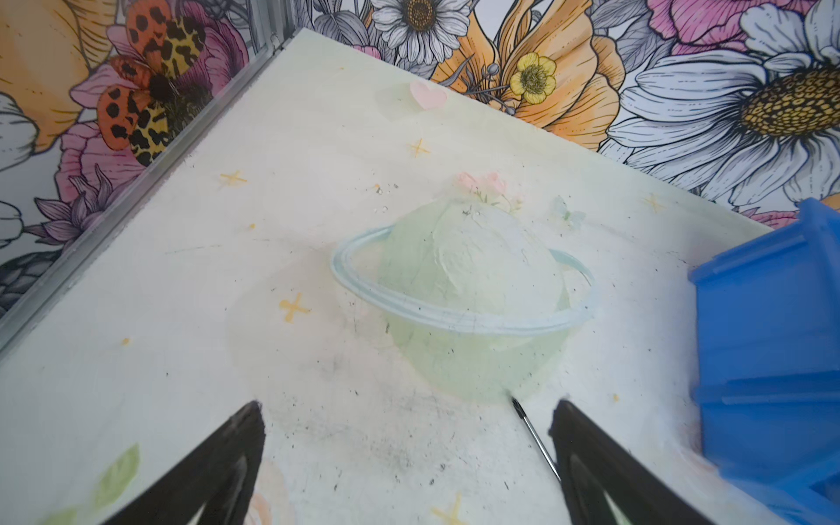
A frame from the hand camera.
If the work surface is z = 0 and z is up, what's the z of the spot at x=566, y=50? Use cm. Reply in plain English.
It's 8.3 cm up.

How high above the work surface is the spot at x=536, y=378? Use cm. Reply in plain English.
It's 0.0 cm up.

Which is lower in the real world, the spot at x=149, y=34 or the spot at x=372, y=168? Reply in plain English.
The spot at x=372, y=168 is lower.

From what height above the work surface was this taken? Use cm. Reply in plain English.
The camera is at 25.2 cm.

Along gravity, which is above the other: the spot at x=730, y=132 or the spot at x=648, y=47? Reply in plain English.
The spot at x=648, y=47 is higher.

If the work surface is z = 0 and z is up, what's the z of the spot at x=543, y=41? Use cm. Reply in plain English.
Its height is 8.3 cm.

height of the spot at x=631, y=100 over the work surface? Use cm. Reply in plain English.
Its height is 6.5 cm.

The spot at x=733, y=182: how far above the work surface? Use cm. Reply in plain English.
Its height is 2.2 cm.

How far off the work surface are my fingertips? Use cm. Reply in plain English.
I'd estimate 14.7 cm.

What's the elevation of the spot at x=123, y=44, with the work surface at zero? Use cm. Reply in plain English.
Its height is 5.8 cm.

